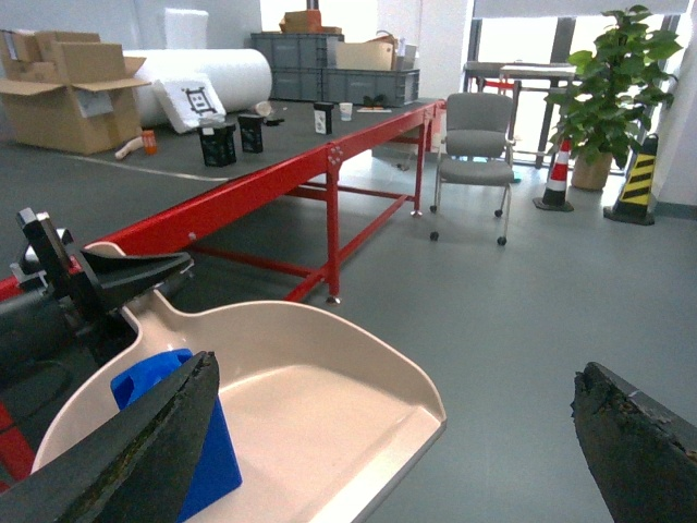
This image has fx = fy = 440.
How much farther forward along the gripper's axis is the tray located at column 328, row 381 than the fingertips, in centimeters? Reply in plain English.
Along where the gripper points, the separation between its tips and the tray located at column 328, row 381 is 16.7 centimeters.

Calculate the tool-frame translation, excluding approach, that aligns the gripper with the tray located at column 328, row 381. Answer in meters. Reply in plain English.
The alignment correction needed for the tray located at column 328, row 381 in the tool frame is 0.032 meters left and 0.168 meters down.

